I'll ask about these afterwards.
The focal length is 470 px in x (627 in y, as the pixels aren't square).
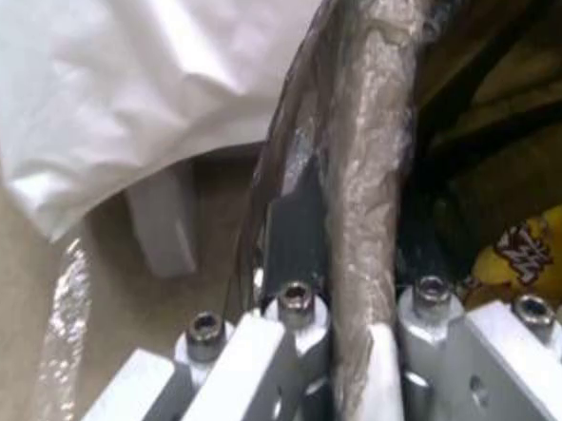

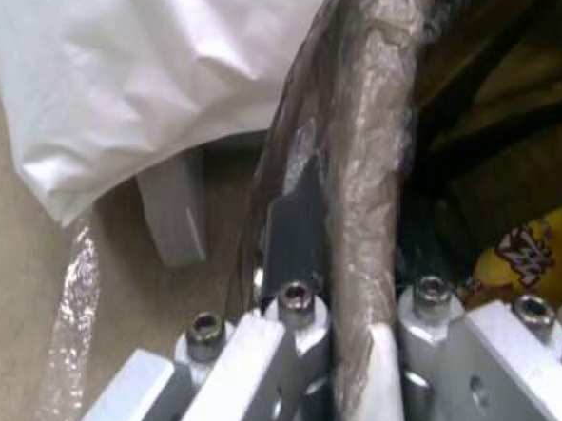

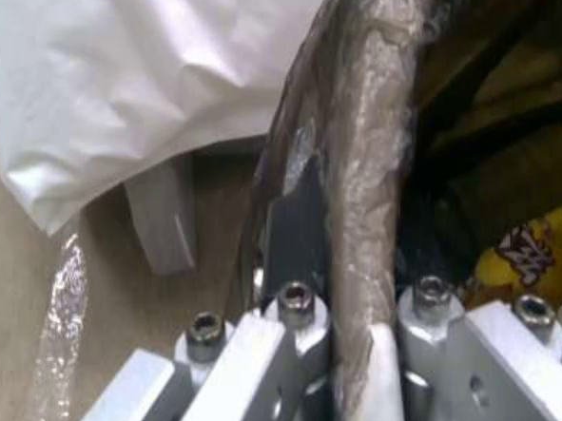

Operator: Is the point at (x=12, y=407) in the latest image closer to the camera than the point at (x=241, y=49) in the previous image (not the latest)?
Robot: no
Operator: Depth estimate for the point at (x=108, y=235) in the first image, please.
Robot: 24.6 inches
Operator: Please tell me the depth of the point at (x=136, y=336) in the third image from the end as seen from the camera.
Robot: 22.2 inches
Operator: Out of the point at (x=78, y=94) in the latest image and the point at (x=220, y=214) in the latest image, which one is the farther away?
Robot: the point at (x=220, y=214) in the latest image
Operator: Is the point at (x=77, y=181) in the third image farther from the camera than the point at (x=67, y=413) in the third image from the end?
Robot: no
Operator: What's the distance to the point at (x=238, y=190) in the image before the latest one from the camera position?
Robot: 24.7 inches
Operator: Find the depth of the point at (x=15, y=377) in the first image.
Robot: 21.6 inches
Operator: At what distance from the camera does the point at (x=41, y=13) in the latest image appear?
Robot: 12.0 inches
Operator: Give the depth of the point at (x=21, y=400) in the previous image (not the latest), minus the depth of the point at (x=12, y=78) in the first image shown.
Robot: 7.8 inches
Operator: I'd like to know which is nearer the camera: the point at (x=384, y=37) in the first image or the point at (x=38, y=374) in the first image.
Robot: the point at (x=384, y=37) in the first image
